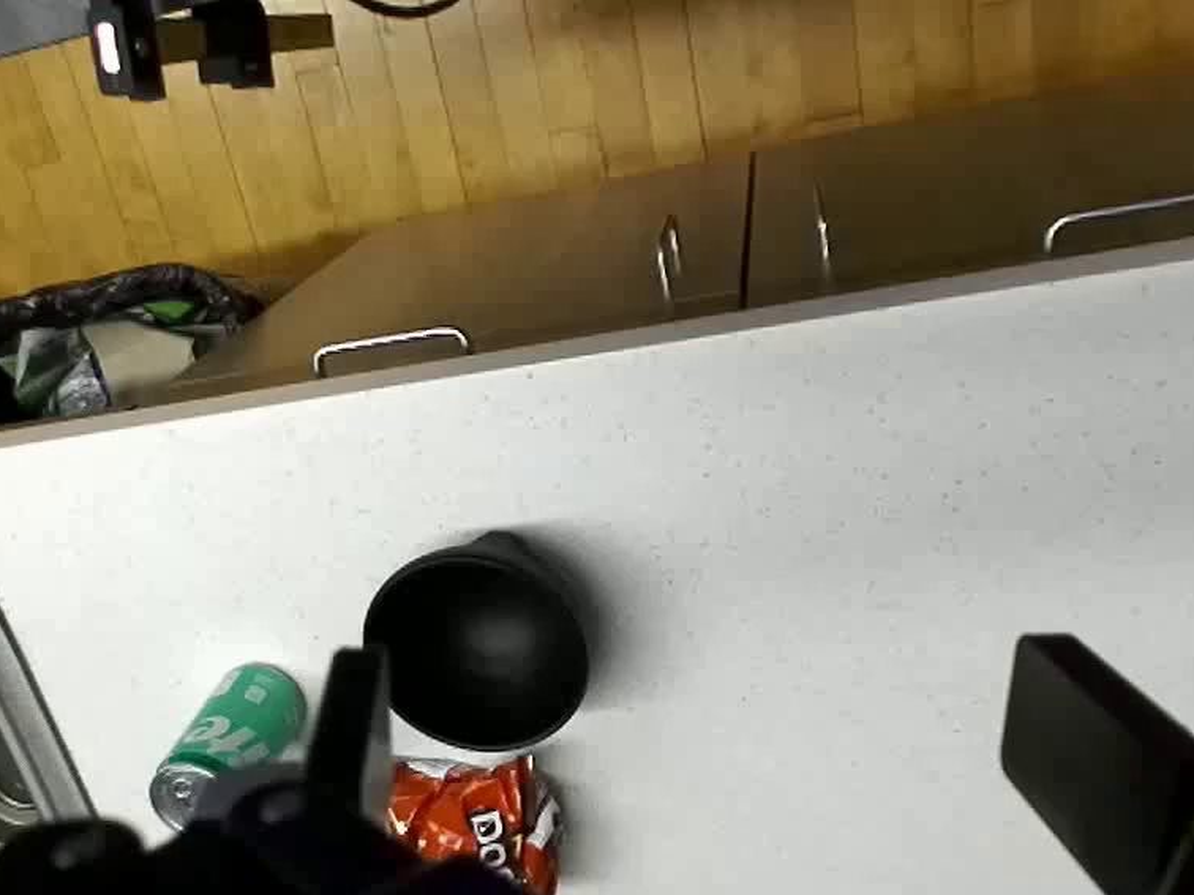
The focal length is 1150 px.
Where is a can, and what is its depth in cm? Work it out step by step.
Pixel: (244, 728)
Edges: (156, 811), (289, 678)
Size in the image = sqrt((289 - 156)^2 + (811 - 678)^2) = 188 px
Real size ≈ 11.2 cm
Depth = focal length * real size / size in the image = 1150 * 11.2 / 188 = 68.5 cm
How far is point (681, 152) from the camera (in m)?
1.338
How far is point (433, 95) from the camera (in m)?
1.367
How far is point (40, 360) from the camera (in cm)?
116.9
